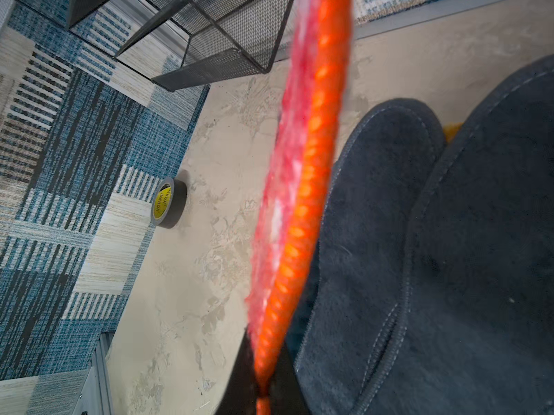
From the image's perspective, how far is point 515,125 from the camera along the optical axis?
113mm

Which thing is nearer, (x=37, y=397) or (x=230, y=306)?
(x=230, y=306)

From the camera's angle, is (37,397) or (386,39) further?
(37,397)

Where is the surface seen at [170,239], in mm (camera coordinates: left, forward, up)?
(233, 491, -64)

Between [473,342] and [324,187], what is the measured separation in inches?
5.27

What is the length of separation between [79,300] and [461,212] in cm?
77.1

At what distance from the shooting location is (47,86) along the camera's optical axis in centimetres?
43.0

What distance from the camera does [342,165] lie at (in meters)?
0.183

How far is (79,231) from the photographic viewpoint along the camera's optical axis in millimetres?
524

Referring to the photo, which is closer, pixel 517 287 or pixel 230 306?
pixel 517 287

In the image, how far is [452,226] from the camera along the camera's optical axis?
0.136m

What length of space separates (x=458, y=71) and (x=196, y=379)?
447 mm

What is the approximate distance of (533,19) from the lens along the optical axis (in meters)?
0.190

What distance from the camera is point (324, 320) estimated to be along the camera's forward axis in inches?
7.67

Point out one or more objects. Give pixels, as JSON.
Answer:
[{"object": "yellow insole", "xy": [451, 128]}]

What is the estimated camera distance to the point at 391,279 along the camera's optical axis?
163 millimetres

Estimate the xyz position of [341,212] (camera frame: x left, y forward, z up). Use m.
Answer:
(-0.050, 0.187, -0.003)

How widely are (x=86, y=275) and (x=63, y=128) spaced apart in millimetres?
331
